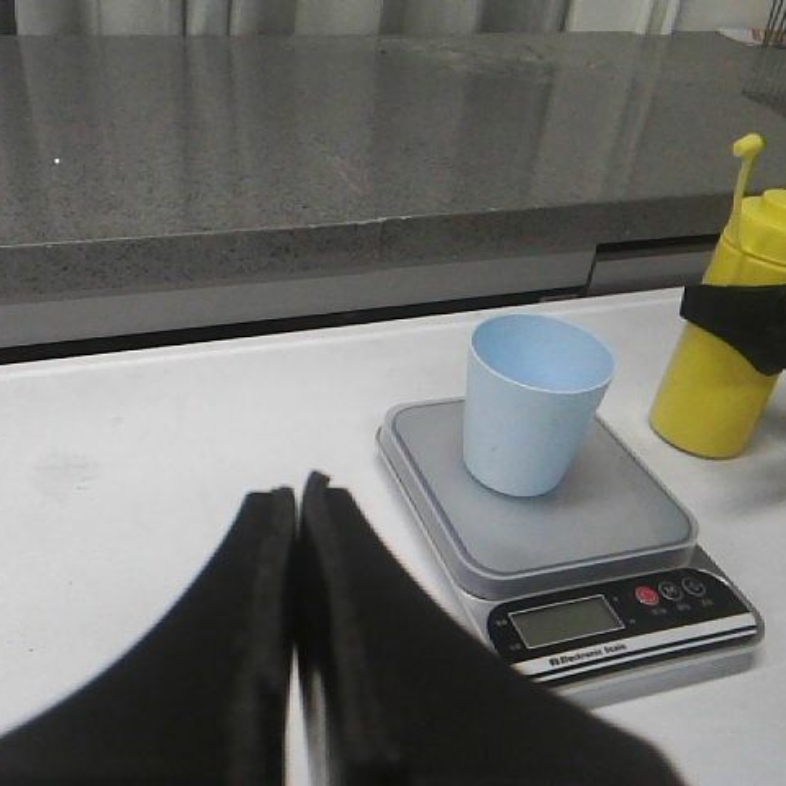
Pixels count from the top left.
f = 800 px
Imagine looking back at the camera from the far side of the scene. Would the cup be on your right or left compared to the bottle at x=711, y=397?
Right.
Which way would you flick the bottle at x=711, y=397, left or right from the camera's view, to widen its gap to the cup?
Right.
